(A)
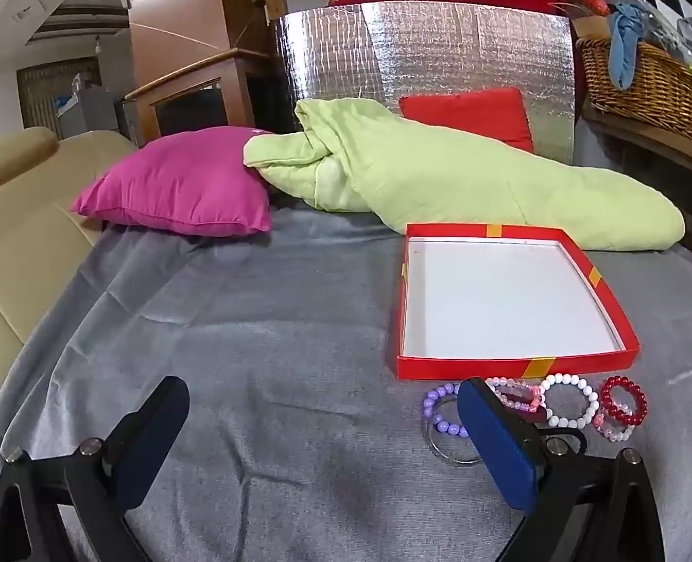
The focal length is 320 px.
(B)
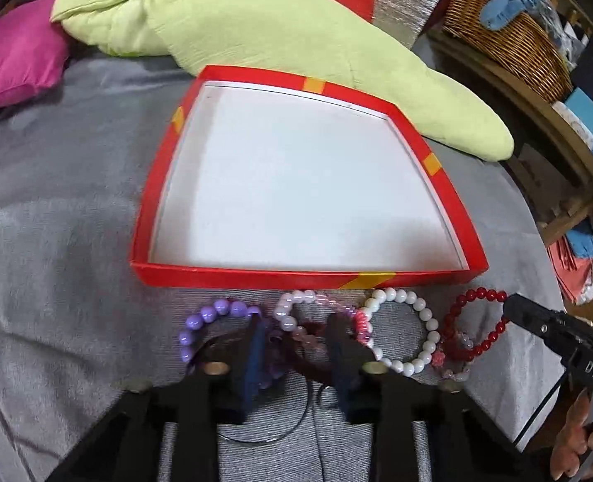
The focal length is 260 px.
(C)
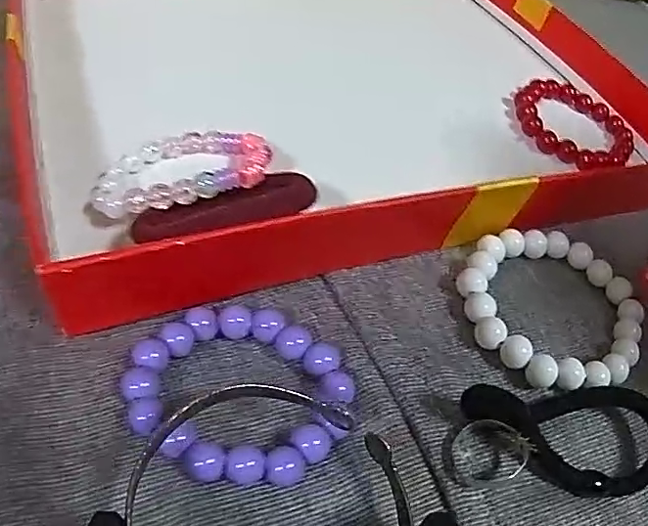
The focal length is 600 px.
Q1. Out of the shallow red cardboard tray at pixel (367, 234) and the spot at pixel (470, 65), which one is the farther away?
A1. the spot at pixel (470, 65)

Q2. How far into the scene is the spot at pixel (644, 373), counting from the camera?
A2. 17.1 centimeters

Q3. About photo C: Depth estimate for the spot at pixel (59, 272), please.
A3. 13.2 centimeters

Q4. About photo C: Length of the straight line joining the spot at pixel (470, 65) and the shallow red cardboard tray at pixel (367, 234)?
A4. 14.7 centimeters

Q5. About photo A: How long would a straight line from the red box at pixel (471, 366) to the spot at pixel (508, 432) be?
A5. 19.9 centimeters

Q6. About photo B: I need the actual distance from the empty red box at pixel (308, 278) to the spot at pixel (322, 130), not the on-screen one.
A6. 18.4 centimeters

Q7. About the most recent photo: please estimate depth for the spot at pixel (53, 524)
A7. 11.3 centimeters

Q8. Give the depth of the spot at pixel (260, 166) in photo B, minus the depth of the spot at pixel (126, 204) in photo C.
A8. 3.8 centimeters

